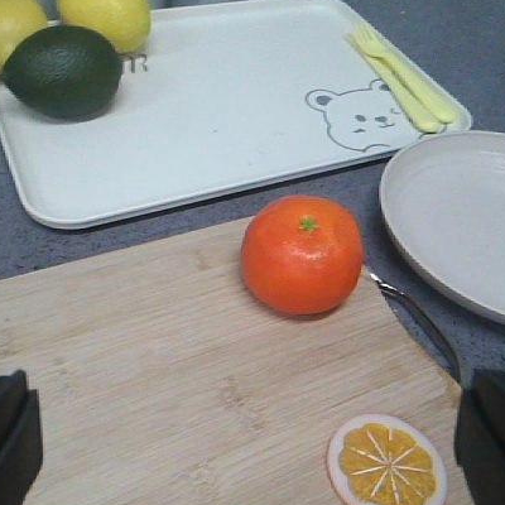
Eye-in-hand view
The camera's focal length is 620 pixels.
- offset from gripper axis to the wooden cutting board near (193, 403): left by 2.6 centimeters, down by 10.5 centimeters
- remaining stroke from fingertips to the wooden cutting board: 17.8 centimeters
